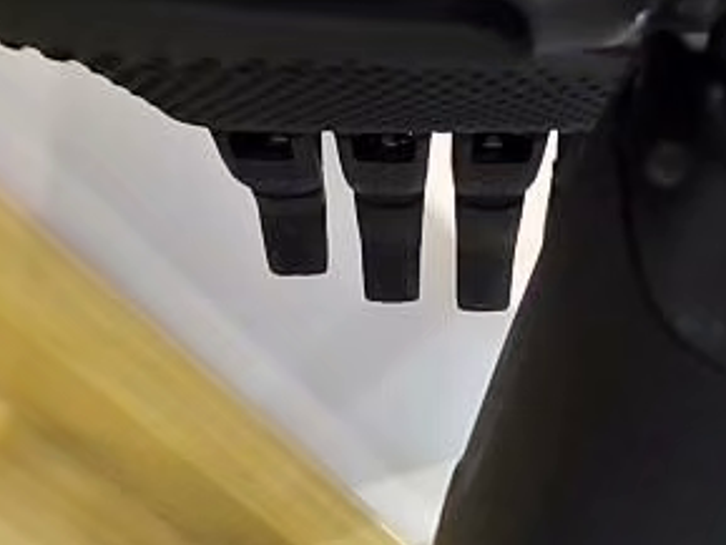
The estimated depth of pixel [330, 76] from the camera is 78 millimetres.
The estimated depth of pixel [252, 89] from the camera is 85 millimetres.
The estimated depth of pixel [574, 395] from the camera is 69 millimetres.
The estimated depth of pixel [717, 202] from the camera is 55 millimetres.
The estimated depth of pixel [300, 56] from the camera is 68 millimetres.
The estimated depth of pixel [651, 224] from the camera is 59 millimetres.
